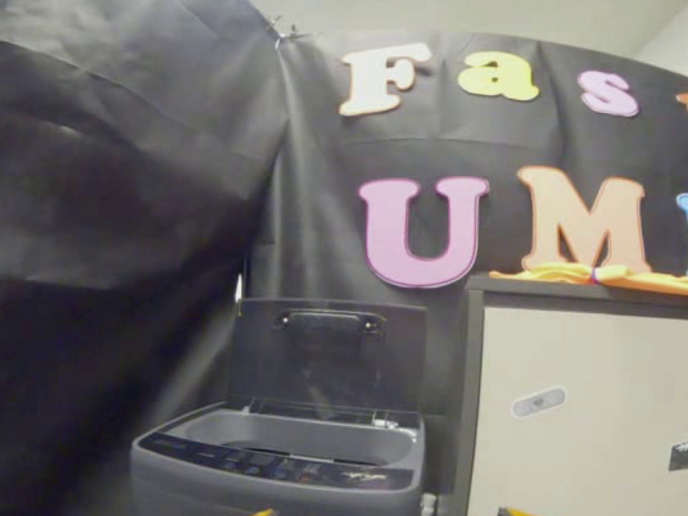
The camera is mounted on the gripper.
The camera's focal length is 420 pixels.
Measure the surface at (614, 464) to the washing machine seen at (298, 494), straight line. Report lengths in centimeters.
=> Straight line: 32.9 cm.
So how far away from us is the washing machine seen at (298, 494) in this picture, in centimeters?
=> I'd say 35.6 cm.
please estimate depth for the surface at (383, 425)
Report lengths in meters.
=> Maybe 0.631 m.
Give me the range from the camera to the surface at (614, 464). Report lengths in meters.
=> Depth: 0.306 m.
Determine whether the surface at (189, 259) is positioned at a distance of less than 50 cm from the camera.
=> no
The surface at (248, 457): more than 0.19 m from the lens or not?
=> yes
